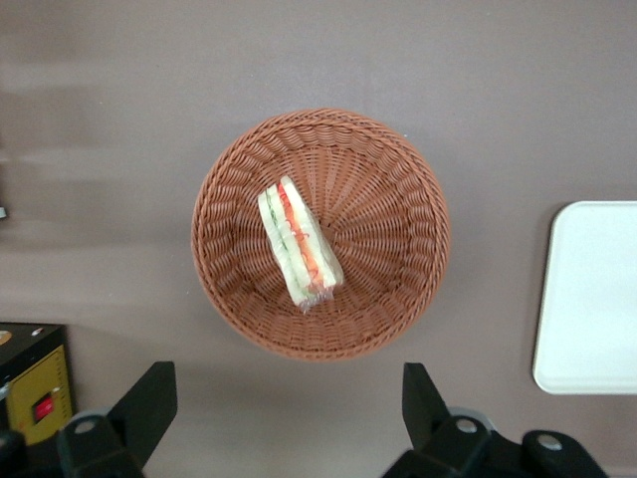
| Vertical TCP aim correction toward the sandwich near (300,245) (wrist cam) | up |
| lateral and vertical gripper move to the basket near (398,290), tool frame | right by 110 mm and down by 57 mm |
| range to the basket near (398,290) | 481 mm |
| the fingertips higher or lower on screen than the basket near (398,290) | lower |
